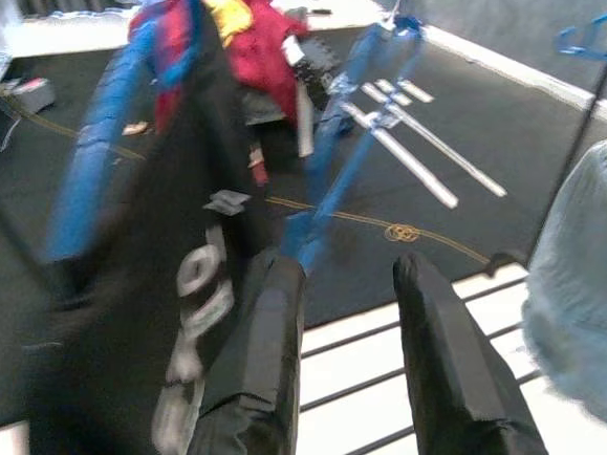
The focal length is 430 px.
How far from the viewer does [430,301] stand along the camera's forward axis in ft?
0.254

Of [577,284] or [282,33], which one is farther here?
[282,33]

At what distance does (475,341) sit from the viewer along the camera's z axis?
0.068 metres

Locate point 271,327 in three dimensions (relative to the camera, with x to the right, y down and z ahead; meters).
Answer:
(-0.006, 0.017, 0.074)

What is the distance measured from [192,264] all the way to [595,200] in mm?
339

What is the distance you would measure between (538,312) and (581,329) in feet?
0.149

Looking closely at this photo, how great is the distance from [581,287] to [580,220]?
61 millimetres

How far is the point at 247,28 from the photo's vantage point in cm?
134.0

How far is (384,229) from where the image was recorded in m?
1.260

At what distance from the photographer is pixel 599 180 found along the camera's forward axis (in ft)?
1.141

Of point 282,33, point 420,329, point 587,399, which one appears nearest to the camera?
point 420,329

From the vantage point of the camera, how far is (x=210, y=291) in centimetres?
35.3

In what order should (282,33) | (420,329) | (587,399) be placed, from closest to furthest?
(420,329), (587,399), (282,33)

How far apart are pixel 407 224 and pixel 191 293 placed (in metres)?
1.016

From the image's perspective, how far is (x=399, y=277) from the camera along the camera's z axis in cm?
9.0

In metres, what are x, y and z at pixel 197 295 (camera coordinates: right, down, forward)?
(-0.084, 0.053, 0.341)

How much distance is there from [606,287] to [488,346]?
0.362m

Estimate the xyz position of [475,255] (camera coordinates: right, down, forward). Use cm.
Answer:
(47.7, 7.6, 115.7)

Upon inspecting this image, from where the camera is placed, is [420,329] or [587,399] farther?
[587,399]

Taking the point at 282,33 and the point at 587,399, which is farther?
the point at 282,33

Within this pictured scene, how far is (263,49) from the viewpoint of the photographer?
1.282 metres

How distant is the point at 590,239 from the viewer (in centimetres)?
36.0
